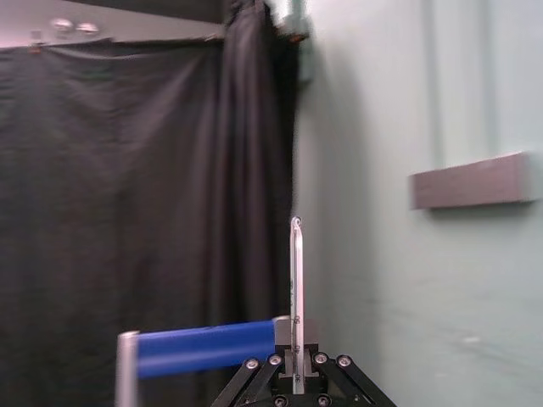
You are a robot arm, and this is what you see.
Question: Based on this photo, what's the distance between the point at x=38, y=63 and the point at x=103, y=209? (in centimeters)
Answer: 63 cm

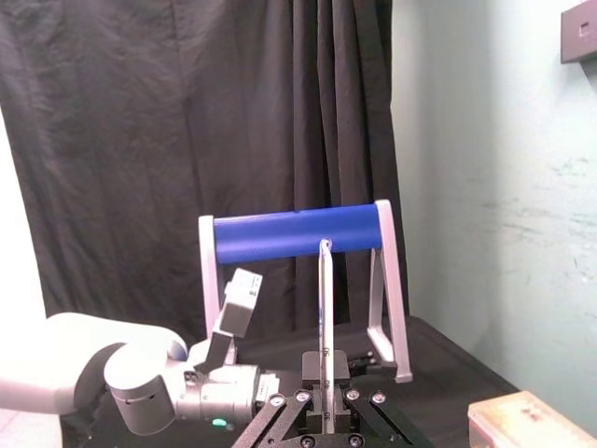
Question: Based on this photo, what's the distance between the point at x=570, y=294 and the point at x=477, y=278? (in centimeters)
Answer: 29 cm

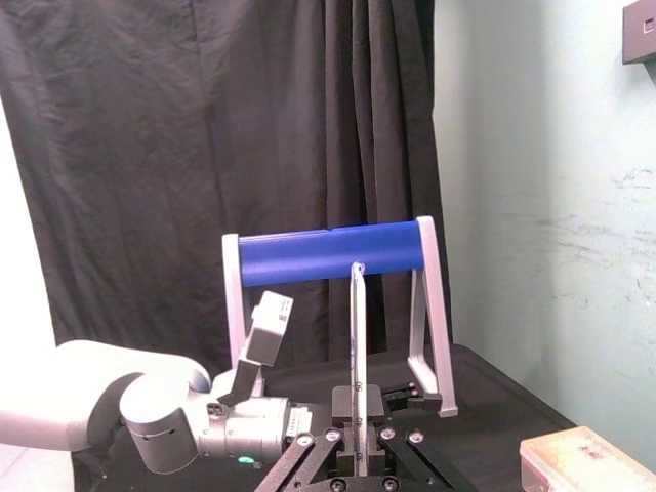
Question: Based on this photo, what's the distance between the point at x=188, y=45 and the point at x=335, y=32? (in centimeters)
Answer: 47 cm

